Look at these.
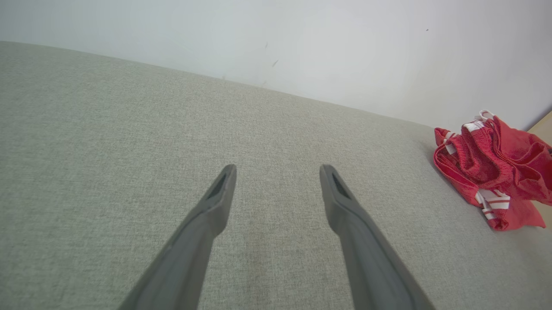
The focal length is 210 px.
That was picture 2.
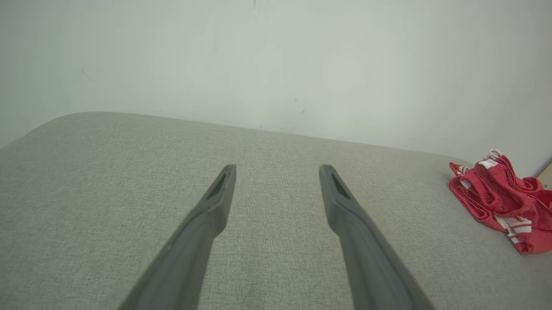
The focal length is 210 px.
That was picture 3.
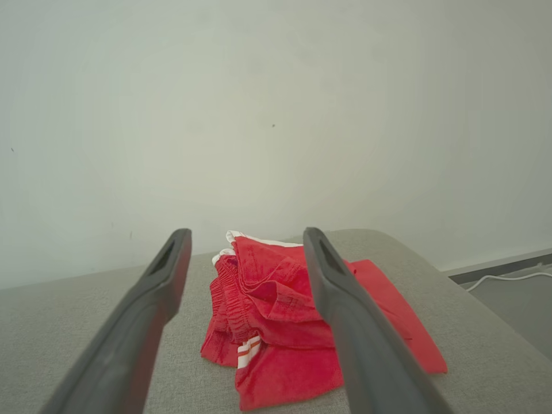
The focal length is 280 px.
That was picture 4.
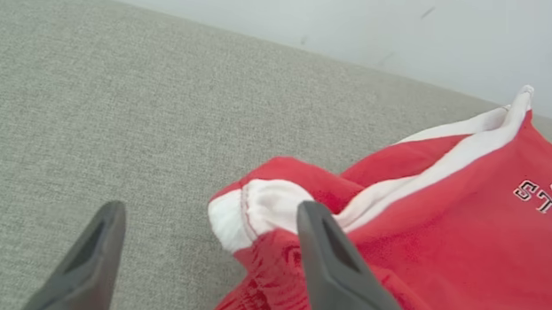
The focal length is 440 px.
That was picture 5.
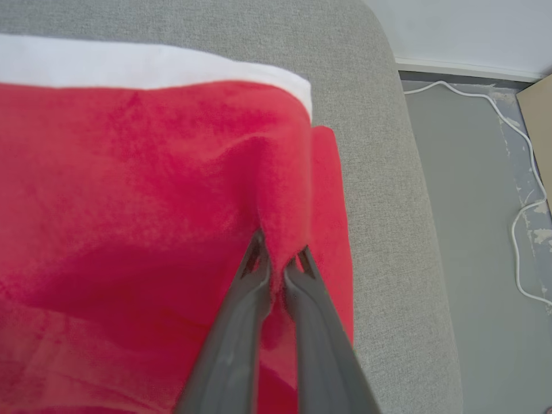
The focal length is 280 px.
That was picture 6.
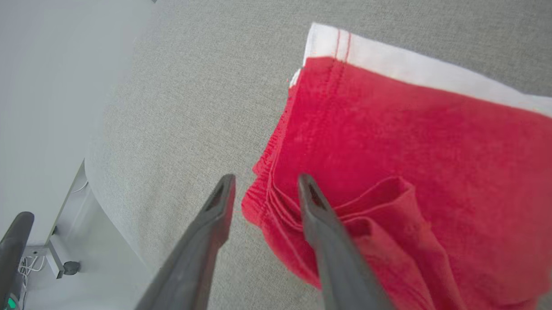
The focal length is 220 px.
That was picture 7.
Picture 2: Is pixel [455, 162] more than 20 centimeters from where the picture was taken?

yes

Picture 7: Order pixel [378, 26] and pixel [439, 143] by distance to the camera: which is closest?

pixel [439, 143]

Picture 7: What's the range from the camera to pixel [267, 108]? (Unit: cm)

19.8

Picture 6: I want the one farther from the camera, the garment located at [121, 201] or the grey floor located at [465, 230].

grey floor

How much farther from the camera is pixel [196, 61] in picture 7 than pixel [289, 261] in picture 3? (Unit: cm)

5.4

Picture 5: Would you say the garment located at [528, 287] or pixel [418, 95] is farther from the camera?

pixel [418, 95]

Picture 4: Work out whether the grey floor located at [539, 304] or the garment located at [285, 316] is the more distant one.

grey floor

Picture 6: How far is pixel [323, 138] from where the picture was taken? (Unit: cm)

22.0

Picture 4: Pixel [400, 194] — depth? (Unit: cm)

72.6

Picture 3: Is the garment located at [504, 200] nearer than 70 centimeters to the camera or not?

yes

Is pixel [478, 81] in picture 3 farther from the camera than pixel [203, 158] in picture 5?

yes

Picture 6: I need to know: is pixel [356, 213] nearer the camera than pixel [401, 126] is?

yes

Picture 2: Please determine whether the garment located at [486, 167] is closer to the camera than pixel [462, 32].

yes

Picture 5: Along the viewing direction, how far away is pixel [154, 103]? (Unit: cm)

21.6

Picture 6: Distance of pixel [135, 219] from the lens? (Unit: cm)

15.2

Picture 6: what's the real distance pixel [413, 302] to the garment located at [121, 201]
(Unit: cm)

22.3

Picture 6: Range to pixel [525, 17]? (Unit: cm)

51.9

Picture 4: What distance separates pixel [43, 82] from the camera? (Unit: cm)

50.5

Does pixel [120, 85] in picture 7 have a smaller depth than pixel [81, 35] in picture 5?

no

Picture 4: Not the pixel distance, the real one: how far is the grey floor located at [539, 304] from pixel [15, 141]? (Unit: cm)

135.1

